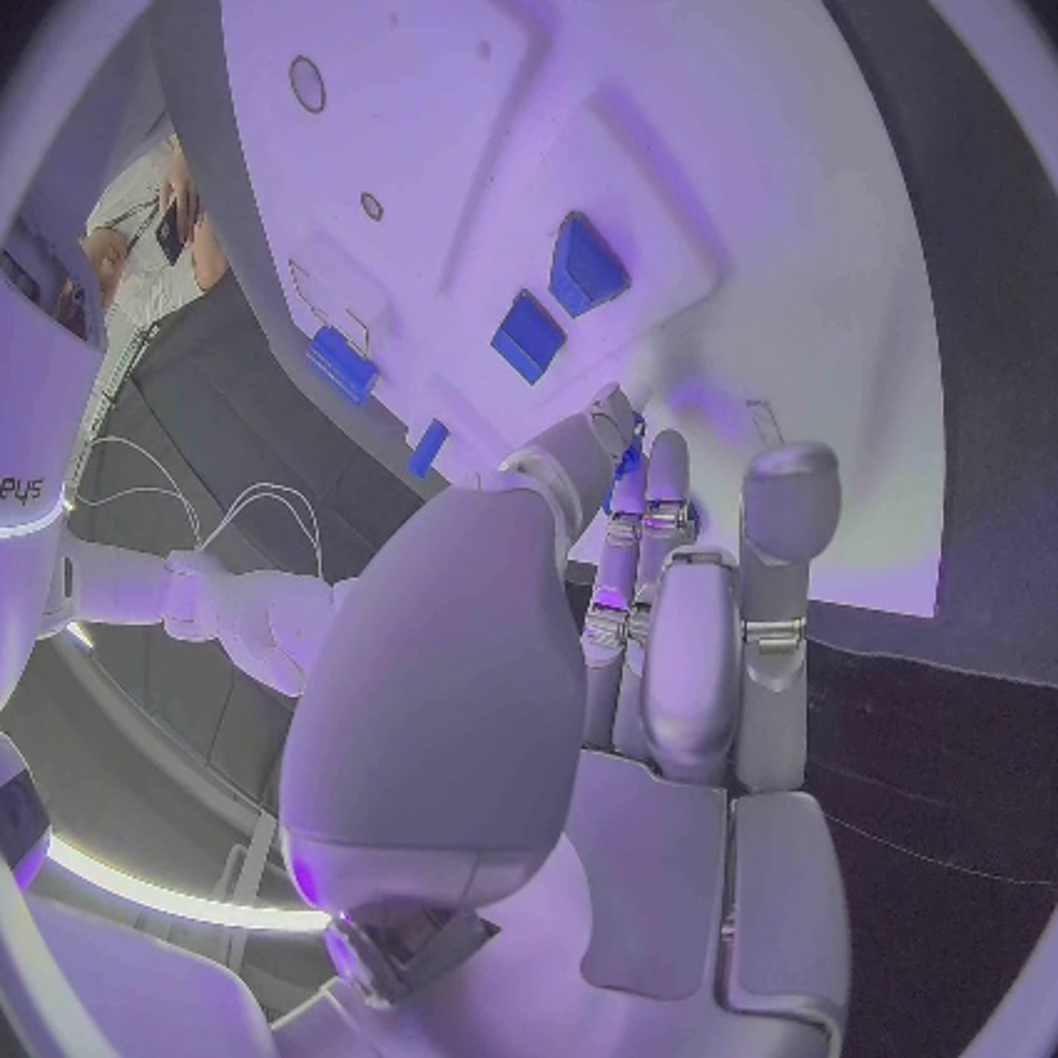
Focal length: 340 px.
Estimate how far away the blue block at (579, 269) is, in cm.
8.2
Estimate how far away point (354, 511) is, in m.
1.297
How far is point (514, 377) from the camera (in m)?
0.162
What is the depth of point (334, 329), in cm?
22.9
